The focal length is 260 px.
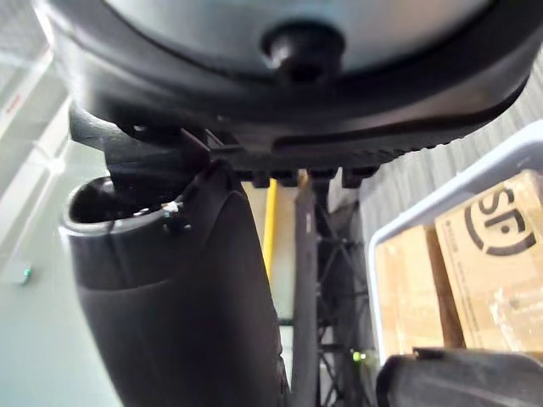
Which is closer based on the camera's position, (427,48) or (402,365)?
(427,48)

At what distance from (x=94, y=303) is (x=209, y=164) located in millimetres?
39

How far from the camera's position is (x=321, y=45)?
0.046 meters

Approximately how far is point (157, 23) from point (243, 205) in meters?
0.042

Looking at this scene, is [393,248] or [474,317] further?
[393,248]

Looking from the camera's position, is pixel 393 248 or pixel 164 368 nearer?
pixel 164 368

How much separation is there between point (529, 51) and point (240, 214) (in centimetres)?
7.1

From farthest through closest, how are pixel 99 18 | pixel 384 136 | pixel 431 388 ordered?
pixel 431 388
pixel 384 136
pixel 99 18

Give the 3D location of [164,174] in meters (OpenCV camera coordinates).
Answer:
(-0.028, -0.008, 0.062)

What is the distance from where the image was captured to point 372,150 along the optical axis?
0.071 meters

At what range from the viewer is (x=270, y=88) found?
0.053 meters

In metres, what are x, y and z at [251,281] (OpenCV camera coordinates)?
(-0.007, 0.019, 0.066)

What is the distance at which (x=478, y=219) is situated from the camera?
278mm

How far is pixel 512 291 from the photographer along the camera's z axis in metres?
0.242

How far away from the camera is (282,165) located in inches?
3.20

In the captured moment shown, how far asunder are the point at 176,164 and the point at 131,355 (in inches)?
1.70

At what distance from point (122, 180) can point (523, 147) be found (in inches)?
13.11

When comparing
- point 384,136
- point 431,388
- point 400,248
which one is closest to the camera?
point 384,136

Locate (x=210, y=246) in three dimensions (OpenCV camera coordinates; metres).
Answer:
(-0.014, 0.008, 0.056)

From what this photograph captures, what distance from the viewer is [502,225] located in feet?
0.827

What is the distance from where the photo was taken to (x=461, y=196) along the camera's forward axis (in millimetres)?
304

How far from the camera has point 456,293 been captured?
29.9 cm

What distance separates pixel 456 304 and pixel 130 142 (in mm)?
369
